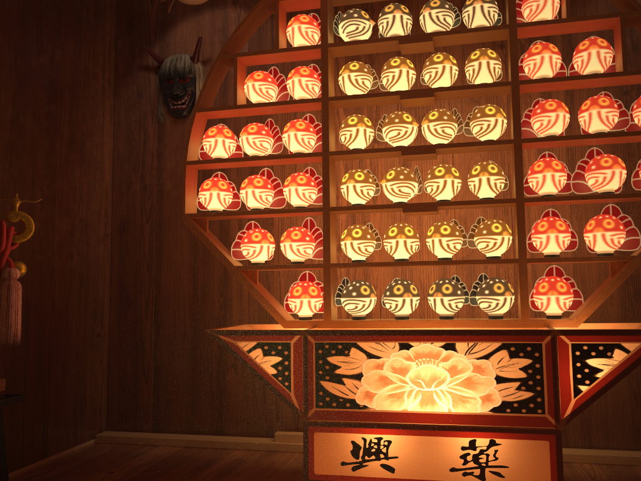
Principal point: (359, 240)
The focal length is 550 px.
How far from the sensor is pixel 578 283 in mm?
2543

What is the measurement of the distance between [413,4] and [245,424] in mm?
2299

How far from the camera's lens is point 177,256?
295 cm

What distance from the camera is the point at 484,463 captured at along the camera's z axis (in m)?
1.85

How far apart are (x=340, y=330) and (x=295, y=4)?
4.46ft

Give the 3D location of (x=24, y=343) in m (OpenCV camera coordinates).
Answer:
(-1.47, 0.45, 2.43)

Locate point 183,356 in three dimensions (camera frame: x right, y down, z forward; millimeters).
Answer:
(-920, 606, 2902)

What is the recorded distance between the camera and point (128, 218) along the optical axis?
3.03m

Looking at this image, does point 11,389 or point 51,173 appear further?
point 51,173

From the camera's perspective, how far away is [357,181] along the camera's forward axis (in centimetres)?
213

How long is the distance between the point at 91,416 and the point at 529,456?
2197 millimetres

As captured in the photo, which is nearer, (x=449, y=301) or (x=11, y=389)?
(x=449, y=301)

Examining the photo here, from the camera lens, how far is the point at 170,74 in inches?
116

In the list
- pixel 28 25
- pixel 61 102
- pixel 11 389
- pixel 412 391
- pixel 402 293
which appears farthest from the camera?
pixel 61 102

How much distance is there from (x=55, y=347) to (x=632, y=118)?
2701 mm

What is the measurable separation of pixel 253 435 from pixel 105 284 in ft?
3.74

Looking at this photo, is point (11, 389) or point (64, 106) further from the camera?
point (64, 106)

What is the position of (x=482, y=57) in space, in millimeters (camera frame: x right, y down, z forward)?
(459, -681, 2064)

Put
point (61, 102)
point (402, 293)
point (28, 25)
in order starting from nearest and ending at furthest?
point (402, 293) < point (28, 25) < point (61, 102)

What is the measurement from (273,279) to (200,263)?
0.42 meters

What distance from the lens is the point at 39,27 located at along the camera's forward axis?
2.58 metres

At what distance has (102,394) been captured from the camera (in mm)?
2933

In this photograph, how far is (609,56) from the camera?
201 cm
